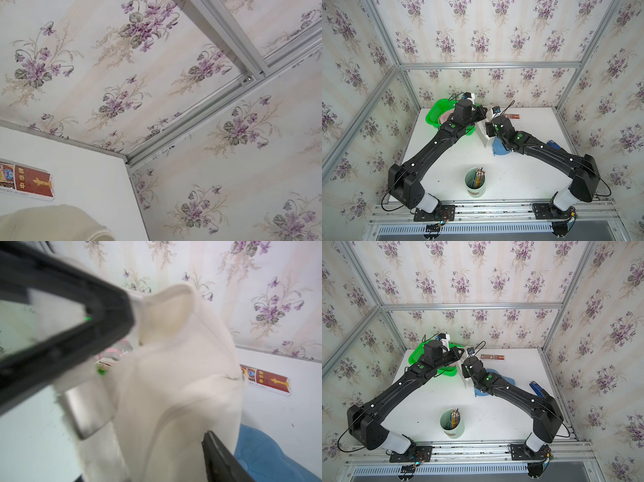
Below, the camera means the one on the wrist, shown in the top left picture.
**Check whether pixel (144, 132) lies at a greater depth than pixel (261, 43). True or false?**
true

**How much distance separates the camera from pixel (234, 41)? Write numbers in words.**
sixty centimetres

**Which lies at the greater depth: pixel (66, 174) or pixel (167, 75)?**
pixel (167, 75)

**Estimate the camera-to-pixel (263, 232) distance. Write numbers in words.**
seventy centimetres

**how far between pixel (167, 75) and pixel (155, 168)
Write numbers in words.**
twenty-nine centimetres

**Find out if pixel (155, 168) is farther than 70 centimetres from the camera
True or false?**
true

